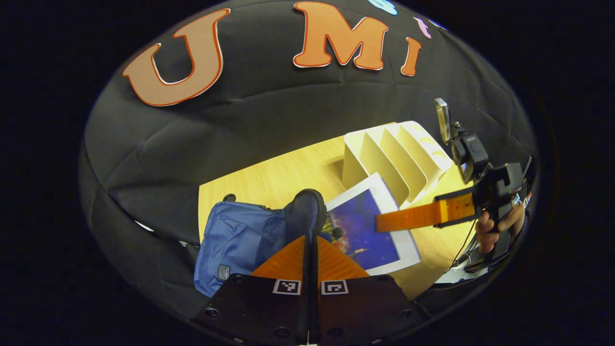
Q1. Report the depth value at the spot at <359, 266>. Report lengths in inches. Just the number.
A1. 3.4

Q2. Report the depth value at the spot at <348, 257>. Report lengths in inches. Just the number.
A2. 3.9

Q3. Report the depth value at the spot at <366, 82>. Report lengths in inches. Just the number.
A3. 19.0

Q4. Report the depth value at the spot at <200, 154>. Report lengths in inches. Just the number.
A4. 17.9

